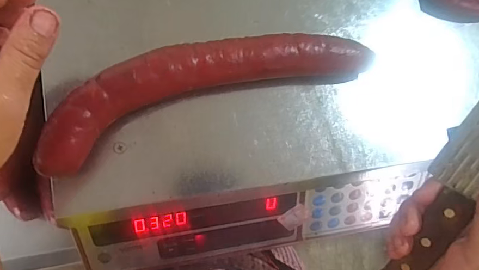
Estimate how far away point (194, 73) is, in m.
0.285
